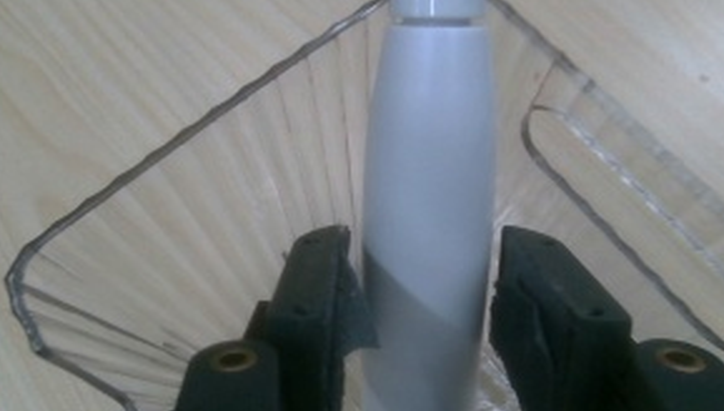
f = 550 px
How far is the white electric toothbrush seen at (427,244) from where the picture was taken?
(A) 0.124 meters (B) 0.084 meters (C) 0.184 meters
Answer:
B
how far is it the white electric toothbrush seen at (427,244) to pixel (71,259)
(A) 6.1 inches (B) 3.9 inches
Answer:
A
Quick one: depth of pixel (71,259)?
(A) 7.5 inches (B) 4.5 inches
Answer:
A
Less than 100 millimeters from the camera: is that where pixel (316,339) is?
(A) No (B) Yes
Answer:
B
